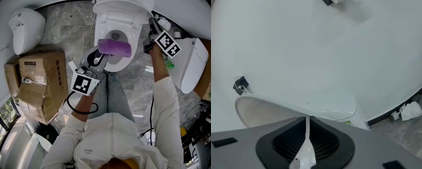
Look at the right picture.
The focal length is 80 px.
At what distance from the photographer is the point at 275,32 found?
0.401 m

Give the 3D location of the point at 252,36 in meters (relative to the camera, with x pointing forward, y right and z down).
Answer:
(0.418, -0.488, -0.366)

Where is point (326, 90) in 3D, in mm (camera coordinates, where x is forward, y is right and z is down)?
(544, 72, 42)

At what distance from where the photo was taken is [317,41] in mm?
409

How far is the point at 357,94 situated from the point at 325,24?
493 millimetres

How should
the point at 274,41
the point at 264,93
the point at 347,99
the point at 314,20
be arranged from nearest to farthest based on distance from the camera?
the point at 347,99
the point at 314,20
the point at 274,41
the point at 264,93

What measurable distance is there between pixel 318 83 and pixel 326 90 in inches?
3.00

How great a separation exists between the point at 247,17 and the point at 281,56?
462mm

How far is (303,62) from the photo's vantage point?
0.473m

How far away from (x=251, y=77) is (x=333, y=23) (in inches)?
31.57

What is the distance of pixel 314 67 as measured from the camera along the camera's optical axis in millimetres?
480

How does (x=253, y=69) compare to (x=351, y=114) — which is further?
(x=253, y=69)

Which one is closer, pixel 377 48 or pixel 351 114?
pixel 351 114

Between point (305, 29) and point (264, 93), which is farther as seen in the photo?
point (264, 93)

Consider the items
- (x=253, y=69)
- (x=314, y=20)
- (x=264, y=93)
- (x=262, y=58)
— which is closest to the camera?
(x=314, y=20)

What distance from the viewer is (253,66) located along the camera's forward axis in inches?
21.00

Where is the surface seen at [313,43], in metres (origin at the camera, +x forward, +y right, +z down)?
(0.416, -0.015, -0.238)

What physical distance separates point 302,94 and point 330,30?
469 mm

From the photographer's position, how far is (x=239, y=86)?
56.5 centimetres

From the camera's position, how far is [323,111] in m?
0.270

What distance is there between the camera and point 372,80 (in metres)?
0.467

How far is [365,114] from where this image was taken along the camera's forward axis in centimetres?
60.4

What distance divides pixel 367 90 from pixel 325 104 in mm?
389
